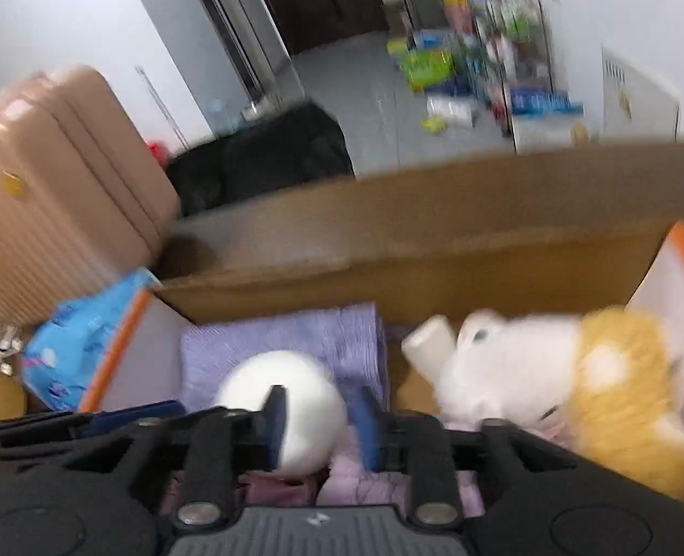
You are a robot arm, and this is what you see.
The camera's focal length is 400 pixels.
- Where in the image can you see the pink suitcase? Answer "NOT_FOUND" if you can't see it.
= (47, 191)
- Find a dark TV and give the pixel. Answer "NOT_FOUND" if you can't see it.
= NOT_FOUND
